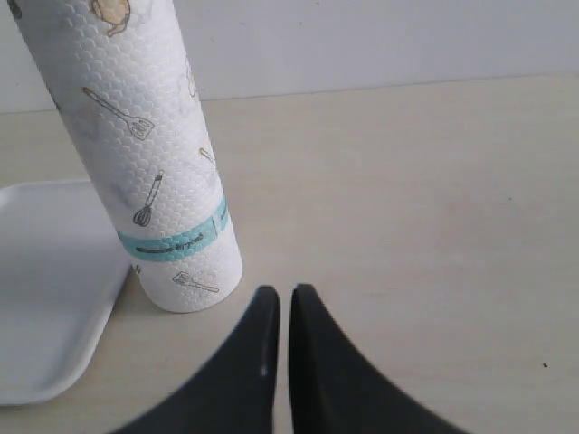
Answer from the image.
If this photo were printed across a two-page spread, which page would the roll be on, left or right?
left

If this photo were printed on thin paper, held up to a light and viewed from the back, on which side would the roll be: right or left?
right

